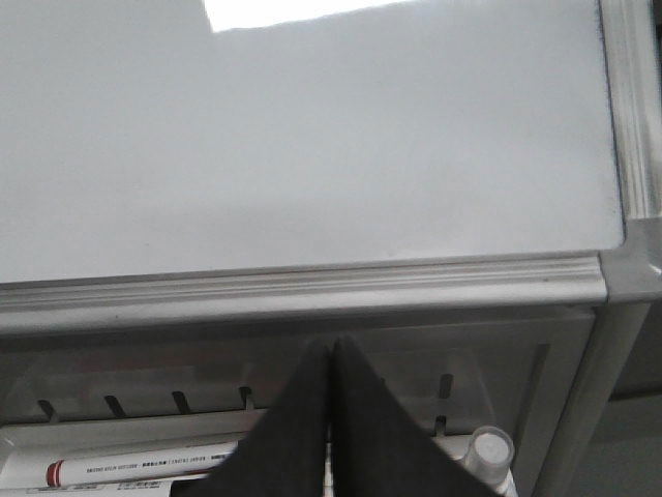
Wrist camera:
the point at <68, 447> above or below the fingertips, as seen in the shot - below
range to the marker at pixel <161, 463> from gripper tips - 22.6 cm
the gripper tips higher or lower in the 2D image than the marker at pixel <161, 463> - higher
